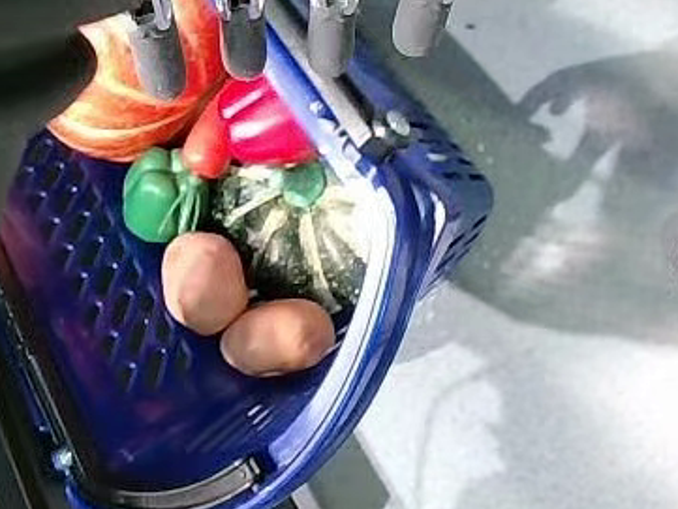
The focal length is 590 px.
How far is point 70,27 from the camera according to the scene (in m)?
0.058

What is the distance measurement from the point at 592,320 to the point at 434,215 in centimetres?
39.3

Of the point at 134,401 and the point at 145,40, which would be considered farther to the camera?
the point at 134,401

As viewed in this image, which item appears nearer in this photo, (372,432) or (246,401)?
(246,401)

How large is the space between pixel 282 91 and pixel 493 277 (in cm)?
42.7

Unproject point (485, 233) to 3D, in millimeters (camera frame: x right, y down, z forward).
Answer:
(153, -23, 638)

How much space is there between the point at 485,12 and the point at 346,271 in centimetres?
30.0

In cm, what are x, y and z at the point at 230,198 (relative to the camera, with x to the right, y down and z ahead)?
(-9.8, -5.1, 53.0)

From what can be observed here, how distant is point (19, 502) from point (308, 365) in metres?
0.223

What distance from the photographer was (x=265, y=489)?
30.9 centimetres

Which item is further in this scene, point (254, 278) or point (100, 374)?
point (254, 278)

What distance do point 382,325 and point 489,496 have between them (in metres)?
0.487

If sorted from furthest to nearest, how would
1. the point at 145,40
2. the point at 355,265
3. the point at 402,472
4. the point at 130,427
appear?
the point at 402,472 > the point at 355,265 > the point at 130,427 > the point at 145,40

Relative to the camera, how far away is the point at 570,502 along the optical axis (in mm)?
657

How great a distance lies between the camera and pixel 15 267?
1.434 ft

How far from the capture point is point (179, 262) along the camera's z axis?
19.61 inches

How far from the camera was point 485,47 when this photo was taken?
1.972 ft

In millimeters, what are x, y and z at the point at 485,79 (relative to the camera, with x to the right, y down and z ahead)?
(149, -178, 608)

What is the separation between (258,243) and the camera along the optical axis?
524 mm

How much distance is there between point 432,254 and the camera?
0.297 meters

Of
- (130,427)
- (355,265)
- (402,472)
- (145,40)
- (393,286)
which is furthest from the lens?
(402,472)

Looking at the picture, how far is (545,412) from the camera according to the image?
65.1 centimetres

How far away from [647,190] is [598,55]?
130mm
